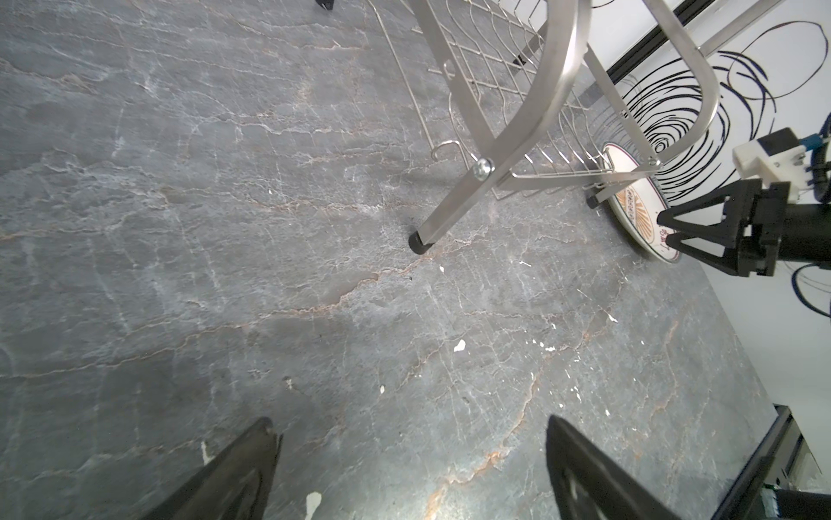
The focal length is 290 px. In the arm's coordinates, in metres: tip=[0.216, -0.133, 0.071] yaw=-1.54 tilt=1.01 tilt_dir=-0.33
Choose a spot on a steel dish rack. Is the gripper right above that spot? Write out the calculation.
Steel dish rack: pixel (515, 123)
Where the gripper would land: (343, 426)
Gap right in the picture ≈ 0.033 m
Gap up in the picture ≈ 0.113 m
Picture right, in the arm's axes = (cos(yaw), sin(yaw)) = (cos(-1.54), sin(-1.54)) = (0.031, -1.000)
Picture up, in the arm's axes = (-sin(yaw), cos(yaw)) = (1.000, 0.031)
Move = gap right × picture right + gap up × picture up = 0.033 × (0.031, -1.000) + 0.113 × (1.000, 0.031) = (0.114, -0.029) m
New position = tip + move = (0.216, -0.133) + (0.114, -0.029) = (0.330, -0.162) m
Distance to move = √(0.114² + (-0.029)²) = 0.118 m
Lined up (within 0.02 m)? 0.118 ≥ 0.02, so no
